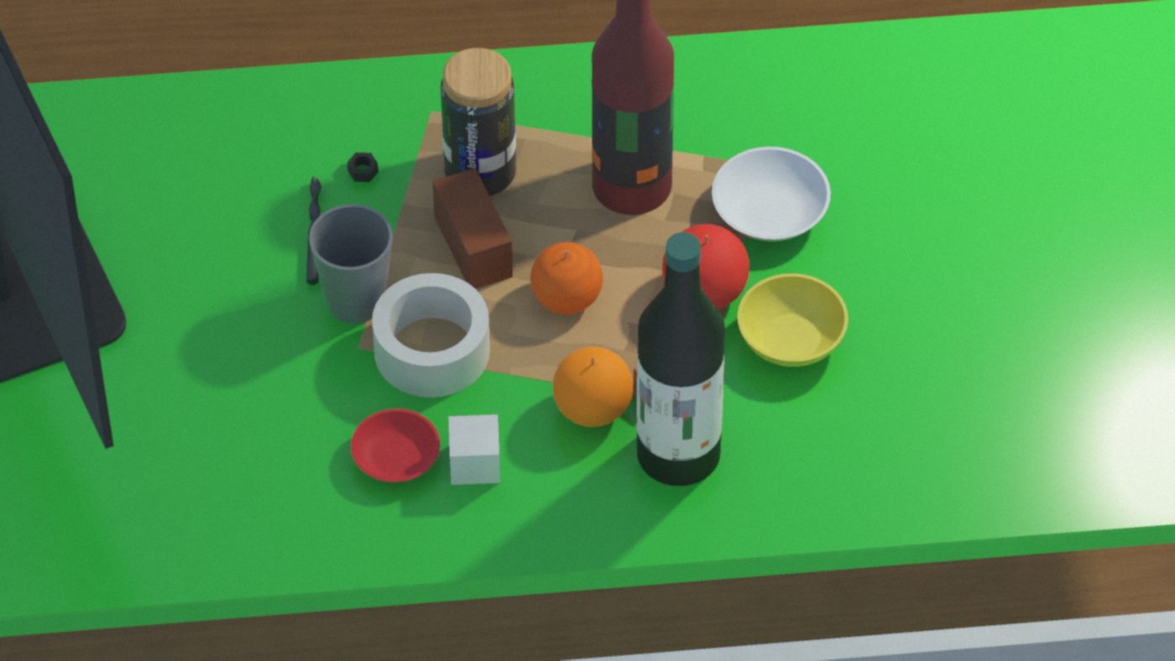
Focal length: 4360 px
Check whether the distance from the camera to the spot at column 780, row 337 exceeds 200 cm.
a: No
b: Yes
b: Yes
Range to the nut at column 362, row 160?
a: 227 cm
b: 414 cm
b: 414 cm
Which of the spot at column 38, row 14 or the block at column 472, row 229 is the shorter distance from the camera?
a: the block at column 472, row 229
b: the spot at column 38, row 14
a: the block at column 472, row 229
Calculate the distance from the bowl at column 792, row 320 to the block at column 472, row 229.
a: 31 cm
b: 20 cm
a: 31 cm
